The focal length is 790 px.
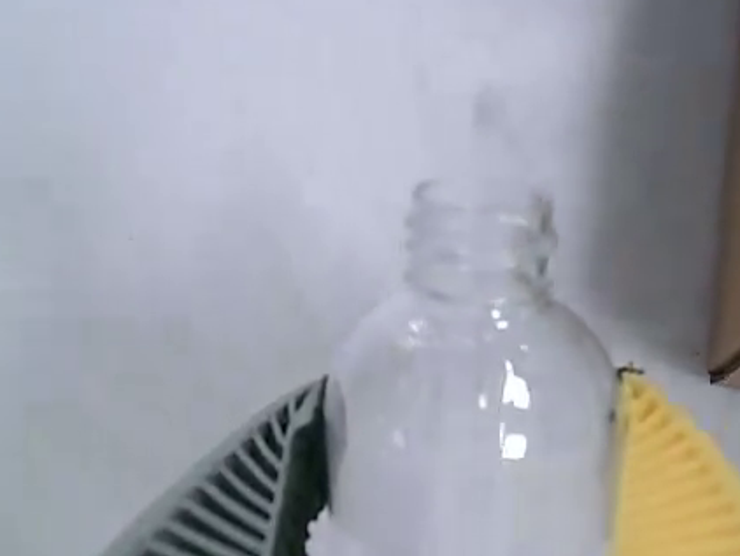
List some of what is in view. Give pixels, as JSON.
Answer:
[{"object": "uncapped bottle", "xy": [469, 349]}]

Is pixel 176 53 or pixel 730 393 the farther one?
pixel 176 53

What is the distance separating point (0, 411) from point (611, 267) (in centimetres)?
17.1

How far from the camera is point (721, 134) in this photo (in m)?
0.20

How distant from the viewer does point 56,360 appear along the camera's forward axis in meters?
0.23

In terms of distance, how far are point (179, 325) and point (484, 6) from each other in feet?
0.41

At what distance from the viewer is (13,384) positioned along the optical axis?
0.23m

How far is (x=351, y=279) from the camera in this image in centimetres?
21.5

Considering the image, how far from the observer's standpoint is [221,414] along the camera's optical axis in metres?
0.21

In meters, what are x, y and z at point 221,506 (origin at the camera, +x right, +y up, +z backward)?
(-0.018, -0.028, -0.098)

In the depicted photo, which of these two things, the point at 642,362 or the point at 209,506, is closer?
the point at 209,506

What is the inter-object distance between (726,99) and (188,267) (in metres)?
0.15

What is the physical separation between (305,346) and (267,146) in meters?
0.06

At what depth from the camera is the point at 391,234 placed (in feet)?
0.71

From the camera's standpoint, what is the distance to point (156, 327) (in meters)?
0.22

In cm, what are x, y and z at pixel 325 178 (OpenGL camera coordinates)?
(-1.3, 2.8, -22.4)

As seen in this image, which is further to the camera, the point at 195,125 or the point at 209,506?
the point at 195,125

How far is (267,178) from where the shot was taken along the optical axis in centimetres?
22.8
